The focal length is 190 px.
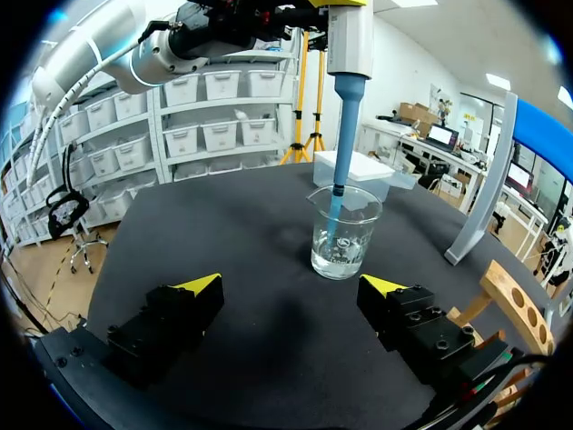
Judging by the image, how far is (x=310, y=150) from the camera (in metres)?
2.17

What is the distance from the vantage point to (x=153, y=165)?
1.26 m

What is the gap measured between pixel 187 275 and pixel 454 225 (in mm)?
450

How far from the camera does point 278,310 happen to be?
0.16m

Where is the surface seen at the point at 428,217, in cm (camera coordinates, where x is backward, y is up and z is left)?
(-29.0, -0.7, -26.7)

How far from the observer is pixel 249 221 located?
0.904 feet

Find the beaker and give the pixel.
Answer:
(344, 235)

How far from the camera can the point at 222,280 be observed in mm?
186

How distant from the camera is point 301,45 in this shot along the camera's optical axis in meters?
1.10

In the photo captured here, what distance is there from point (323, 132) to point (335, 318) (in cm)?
235.4

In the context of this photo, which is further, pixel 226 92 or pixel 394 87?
pixel 394 87

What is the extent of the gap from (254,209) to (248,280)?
0.14 metres

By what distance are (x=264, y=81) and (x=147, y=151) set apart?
111.3 cm

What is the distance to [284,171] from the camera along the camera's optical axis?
445 mm

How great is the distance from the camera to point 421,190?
1.292 ft

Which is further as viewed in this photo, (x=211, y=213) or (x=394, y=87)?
(x=394, y=87)

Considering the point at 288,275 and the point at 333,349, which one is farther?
the point at 288,275

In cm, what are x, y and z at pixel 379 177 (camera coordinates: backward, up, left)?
(-29.2, 6.2, -15.5)
